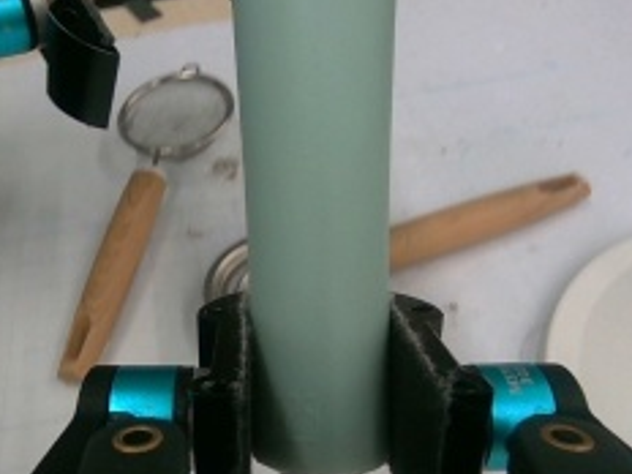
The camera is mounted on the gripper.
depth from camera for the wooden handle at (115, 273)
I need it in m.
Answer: ~0.279 m.
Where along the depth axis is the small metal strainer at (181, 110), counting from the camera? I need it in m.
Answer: ~0.388 m.
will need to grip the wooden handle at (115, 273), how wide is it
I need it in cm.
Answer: ~2.1 cm.
